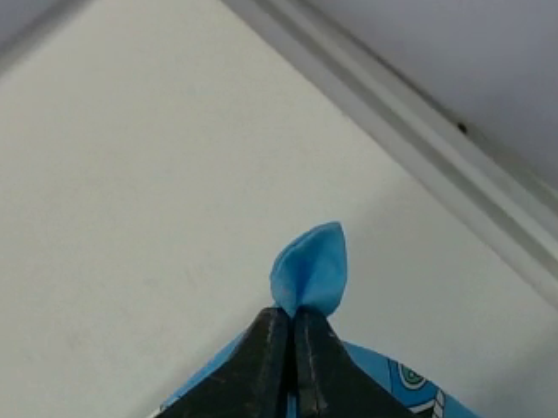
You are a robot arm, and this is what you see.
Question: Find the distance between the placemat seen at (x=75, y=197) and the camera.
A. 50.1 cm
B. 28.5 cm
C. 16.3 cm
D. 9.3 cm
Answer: A

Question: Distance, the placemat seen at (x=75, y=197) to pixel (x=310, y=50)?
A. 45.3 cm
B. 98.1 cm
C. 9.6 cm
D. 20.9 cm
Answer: D

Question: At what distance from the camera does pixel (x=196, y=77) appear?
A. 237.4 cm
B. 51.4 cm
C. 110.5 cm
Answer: B

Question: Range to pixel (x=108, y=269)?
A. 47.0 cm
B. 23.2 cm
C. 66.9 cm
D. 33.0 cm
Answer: A

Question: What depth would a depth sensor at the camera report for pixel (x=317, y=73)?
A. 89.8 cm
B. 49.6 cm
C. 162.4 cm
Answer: B

